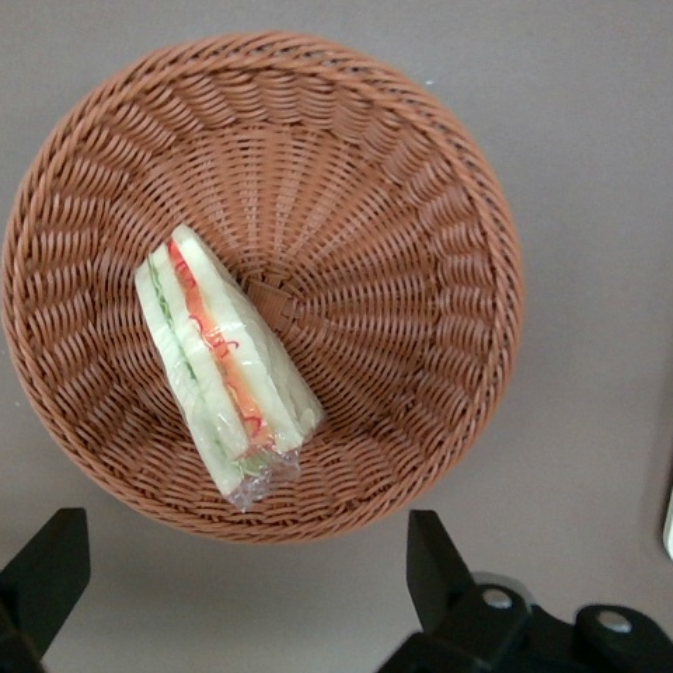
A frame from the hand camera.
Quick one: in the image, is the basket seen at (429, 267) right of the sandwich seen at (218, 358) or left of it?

right

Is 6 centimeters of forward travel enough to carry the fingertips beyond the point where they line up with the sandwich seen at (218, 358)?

no

